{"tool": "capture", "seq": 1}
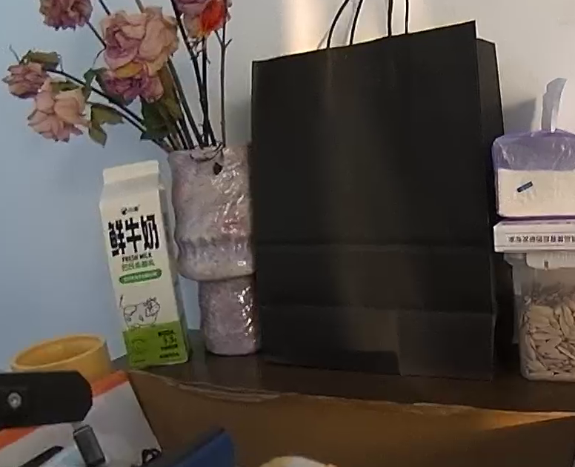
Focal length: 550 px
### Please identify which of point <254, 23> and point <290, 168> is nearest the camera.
Point <290, 168>.

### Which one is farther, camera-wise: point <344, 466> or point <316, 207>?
Point <316, 207>.

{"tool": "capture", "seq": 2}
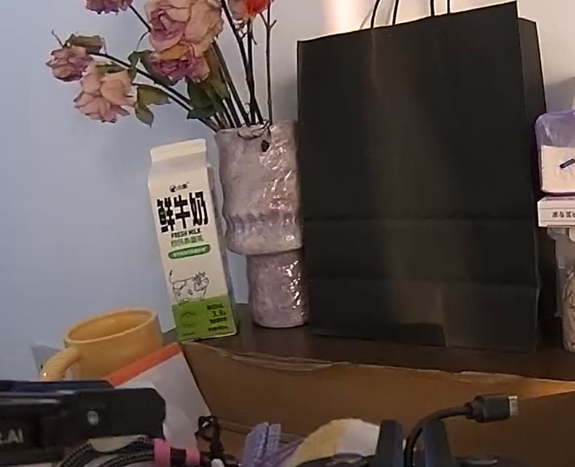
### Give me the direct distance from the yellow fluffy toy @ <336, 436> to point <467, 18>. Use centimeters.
Around 41.7 centimeters.

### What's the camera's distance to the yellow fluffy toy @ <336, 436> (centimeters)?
Around 19.3 centimeters.

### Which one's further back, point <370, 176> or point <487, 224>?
Point <370, 176>.

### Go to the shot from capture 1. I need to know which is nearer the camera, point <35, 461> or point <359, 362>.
Point <35, 461>.

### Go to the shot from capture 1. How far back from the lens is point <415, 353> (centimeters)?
Around 51.2 centimeters.

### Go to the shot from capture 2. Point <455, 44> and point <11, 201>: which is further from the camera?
Point <11, 201>.

